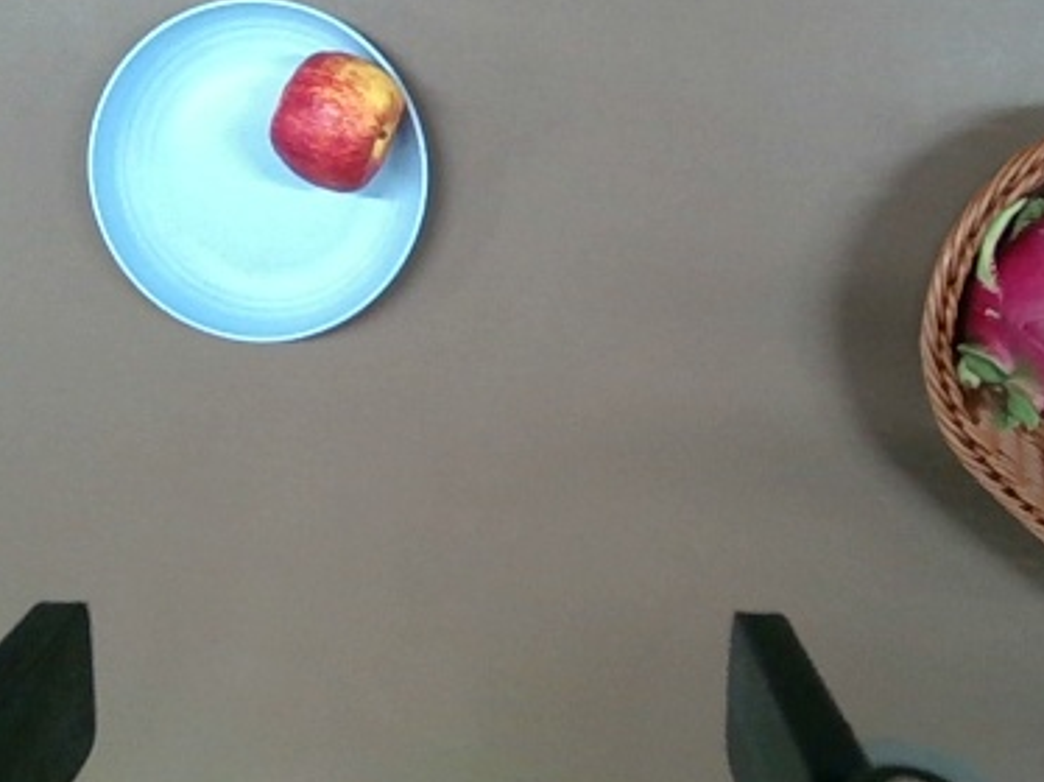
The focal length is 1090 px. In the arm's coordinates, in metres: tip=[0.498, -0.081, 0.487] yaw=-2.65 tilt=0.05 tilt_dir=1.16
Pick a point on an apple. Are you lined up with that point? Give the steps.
Apple: pixel (339, 113)
Spot straight below the gripper: (497, 270)
Error right in the image ≈ -0.079 m
Error up in the image ≈ 0.094 m
Image right, in the arm's axes = (cos(yaw), sin(yaw)) = (cos(-2.65), sin(-2.65)) = (-0.882, -0.472)
Image up, in the arm's axes = (-sin(yaw), cos(yaw)) = (0.472, -0.882)
Move = error right * image right + error up * image up = -0.079 * (-0.882, -0.472) + 0.094 * (0.472, -0.882) = (0.114, -0.046) m
Goal = tip + move = (0.498, -0.081) + (0.114, -0.046) = (0.612, -0.127) m
Distance to move = sqrt(0.114^2 + (-0.046)^2) = 0.123 m
Lined up (within 0.02 m)? 0.123 >= 0.02, so no
